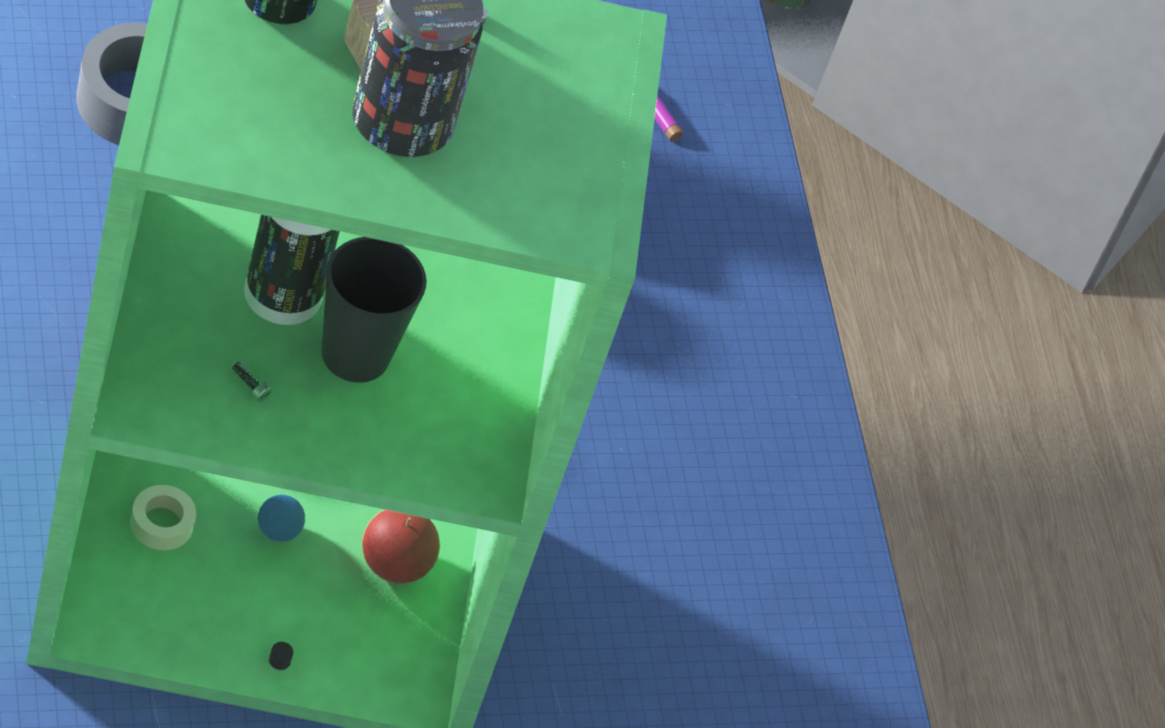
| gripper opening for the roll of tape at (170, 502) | 0.05 metres. |
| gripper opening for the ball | 0.04 metres. |
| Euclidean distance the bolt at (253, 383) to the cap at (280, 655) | 0.32 metres. |
